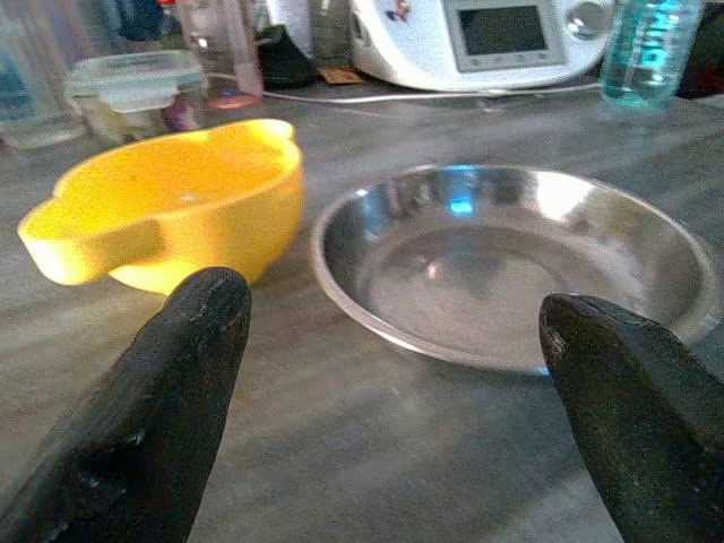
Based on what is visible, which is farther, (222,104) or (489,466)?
(222,104)

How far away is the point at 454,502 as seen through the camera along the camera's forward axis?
0.435 ft

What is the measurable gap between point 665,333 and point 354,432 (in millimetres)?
104

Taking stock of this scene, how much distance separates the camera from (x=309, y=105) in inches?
19.58

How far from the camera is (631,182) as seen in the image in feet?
1.017

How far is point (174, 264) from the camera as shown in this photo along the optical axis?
0.178m

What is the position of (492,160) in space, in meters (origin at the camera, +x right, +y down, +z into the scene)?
(0.097, -0.083, 0.354)

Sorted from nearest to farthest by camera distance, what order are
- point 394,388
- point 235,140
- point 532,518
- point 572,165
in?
point 532,518, point 394,388, point 235,140, point 572,165

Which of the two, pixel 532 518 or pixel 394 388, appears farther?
pixel 394 388

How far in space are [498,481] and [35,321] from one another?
0.685 ft

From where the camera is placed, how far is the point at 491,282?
21.2 cm

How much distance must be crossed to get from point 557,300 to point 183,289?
0.252ft

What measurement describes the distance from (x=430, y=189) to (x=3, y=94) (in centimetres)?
42.6

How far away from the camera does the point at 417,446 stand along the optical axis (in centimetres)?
14.9

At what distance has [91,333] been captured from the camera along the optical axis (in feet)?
0.659

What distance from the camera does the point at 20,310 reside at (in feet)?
0.711

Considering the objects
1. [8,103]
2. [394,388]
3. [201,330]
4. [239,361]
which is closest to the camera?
[201,330]

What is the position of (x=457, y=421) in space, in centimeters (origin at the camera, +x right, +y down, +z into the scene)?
(3.1, 5.2, 15.6)

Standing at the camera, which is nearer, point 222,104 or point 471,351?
point 471,351

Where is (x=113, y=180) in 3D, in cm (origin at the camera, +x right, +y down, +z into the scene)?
(-12.6, -4.3, 22.6)

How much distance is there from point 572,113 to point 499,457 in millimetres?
397

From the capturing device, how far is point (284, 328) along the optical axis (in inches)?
7.77

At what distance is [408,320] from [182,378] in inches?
5.22
